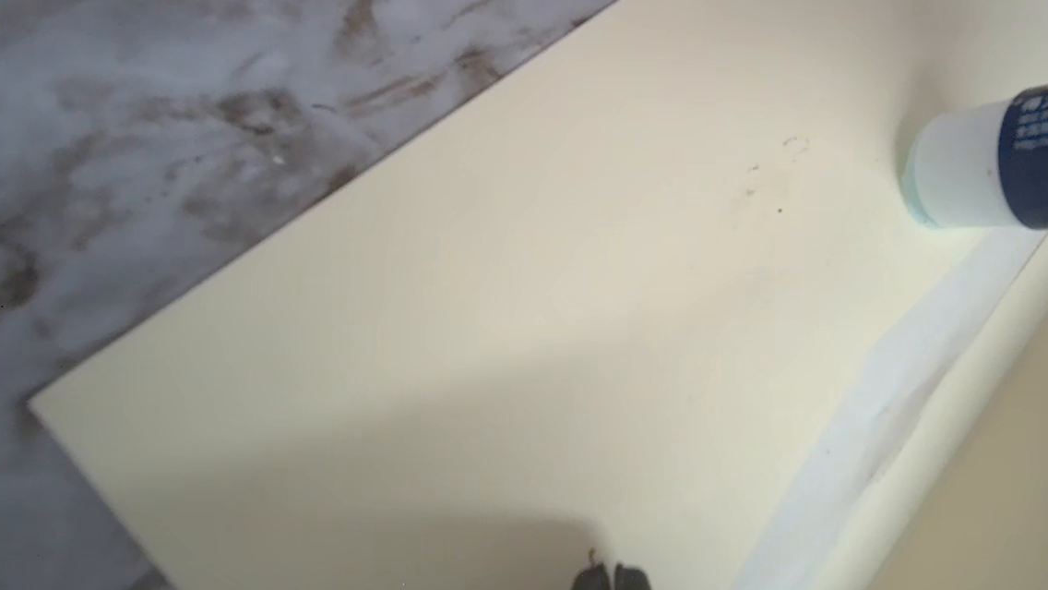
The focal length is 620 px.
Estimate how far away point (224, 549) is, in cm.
8.5
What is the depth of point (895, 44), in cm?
14.4
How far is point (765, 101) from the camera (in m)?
0.129
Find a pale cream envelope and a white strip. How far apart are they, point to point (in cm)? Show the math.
Pale cream envelope: at (544, 350), depth ≈ 10.4 cm
White strip: at (907, 365), depth ≈ 12.7 cm
Gap across the image ≈ 7.2 cm
Depth gap = 12.7 − 10.4 = 2.3 cm
Total distance = √(gap across the image² + depth gap²) = √(7.2² + 2.3²) = 7.6 cm
